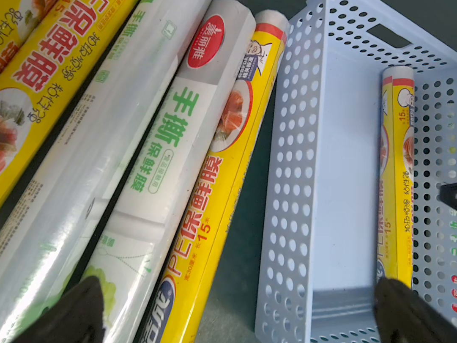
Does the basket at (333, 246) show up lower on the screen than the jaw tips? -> no
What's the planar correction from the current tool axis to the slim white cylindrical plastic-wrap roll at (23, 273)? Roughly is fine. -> left: 0.12 m, down: 0.05 m
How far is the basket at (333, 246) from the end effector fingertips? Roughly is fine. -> 0.27 m
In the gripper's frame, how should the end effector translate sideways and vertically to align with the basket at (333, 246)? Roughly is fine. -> right: 0.11 m, down: 0.18 m
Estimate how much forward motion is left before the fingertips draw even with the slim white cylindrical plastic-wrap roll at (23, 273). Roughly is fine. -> 0.05 m
